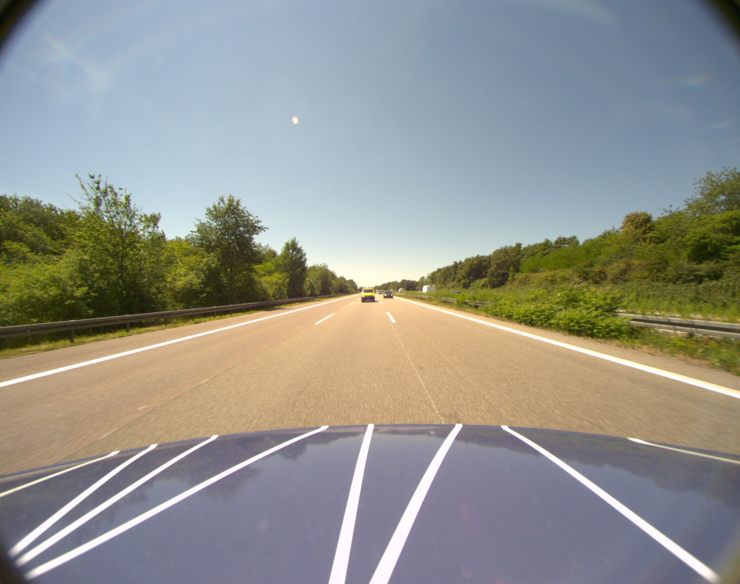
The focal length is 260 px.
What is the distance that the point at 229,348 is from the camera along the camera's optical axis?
8.06 metres

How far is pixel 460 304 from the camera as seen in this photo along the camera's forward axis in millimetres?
21027

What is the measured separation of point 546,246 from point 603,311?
73673 millimetres

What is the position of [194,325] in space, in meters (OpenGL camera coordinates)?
(-9.32, -1.63, -13.70)

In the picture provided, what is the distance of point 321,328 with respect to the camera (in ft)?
38.4

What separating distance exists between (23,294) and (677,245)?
48748mm

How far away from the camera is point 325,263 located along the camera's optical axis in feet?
241

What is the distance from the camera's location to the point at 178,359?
6.83m

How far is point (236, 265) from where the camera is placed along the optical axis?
27.7 metres

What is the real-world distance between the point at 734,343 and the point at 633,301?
7.85 ft

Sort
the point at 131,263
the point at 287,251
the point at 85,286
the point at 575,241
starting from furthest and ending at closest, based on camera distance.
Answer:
the point at 575,241
the point at 287,251
the point at 131,263
the point at 85,286

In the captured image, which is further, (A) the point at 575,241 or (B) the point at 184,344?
(A) the point at 575,241

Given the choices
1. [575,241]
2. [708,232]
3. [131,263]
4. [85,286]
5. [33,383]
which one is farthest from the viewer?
[575,241]

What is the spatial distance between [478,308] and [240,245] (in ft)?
72.4

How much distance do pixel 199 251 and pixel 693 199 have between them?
51176mm

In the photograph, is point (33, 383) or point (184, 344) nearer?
point (33, 383)

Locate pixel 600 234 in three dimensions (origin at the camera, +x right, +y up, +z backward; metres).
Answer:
(45.56, 12.07, -51.68)

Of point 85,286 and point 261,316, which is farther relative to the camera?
point 261,316

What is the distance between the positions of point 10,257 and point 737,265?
56715mm

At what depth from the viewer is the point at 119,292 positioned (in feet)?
46.3

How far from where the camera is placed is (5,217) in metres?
20.6

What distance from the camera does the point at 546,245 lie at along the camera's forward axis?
228 feet

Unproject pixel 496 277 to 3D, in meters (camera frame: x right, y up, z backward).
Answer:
(30.71, 4.26, -63.87)
